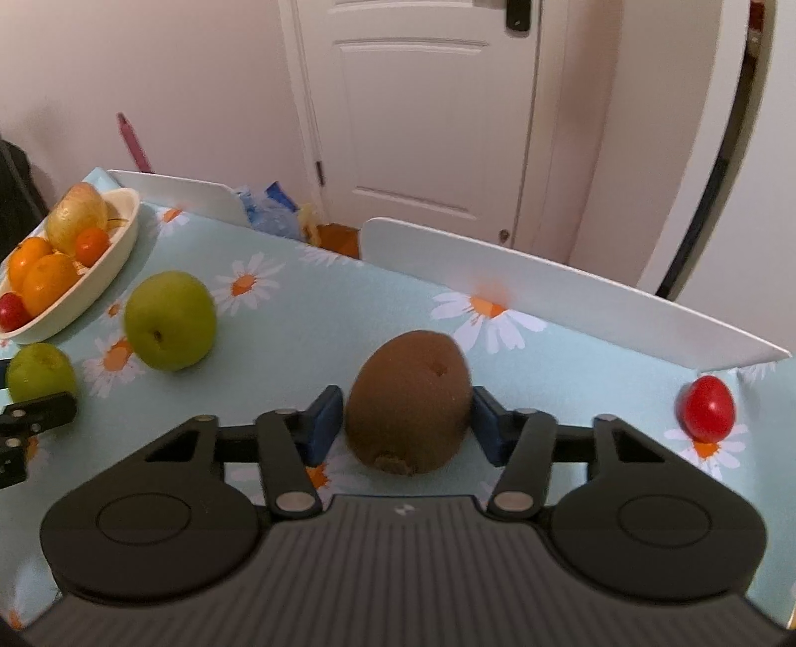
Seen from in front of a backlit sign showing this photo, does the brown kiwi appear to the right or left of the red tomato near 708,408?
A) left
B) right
A
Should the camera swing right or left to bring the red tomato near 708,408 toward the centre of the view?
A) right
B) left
A
